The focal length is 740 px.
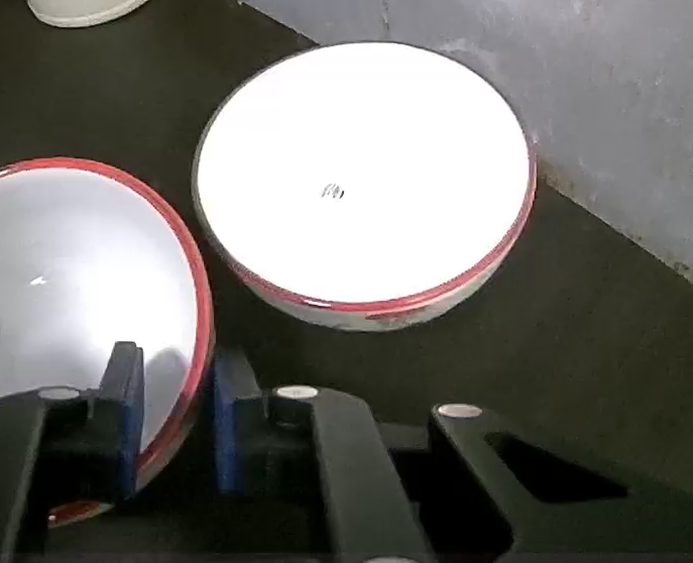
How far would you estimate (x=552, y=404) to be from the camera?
7.59 inches

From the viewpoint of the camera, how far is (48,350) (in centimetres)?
16.8

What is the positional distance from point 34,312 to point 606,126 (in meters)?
0.16

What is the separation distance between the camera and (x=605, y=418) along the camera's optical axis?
190 millimetres

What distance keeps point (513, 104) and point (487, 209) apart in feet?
0.19

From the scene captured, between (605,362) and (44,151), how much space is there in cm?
19.9

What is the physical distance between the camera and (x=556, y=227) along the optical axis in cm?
22.0

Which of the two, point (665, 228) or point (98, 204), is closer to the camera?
point (98, 204)

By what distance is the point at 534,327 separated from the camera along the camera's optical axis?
0.20 meters

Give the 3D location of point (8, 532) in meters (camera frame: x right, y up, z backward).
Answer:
(-0.030, -0.024, -0.062)

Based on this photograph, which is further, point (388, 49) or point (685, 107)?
point (388, 49)

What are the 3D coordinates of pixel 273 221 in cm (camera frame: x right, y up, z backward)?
(-1.8, 1.5, -18.6)

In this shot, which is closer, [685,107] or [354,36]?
[685,107]

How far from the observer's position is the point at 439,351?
0.20 meters

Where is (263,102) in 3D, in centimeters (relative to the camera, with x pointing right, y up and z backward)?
(-2.2, 5.0, -20.6)

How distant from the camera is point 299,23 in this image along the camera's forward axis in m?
0.28

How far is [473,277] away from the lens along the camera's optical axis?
0.573 ft

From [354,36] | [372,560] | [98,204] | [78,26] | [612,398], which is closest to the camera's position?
[372,560]

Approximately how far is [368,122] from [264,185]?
0.03 meters

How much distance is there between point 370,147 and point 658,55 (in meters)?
0.08

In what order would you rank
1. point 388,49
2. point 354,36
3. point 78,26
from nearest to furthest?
point 388,49
point 354,36
point 78,26

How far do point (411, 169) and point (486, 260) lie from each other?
3.3 cm

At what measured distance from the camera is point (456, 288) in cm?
17.3
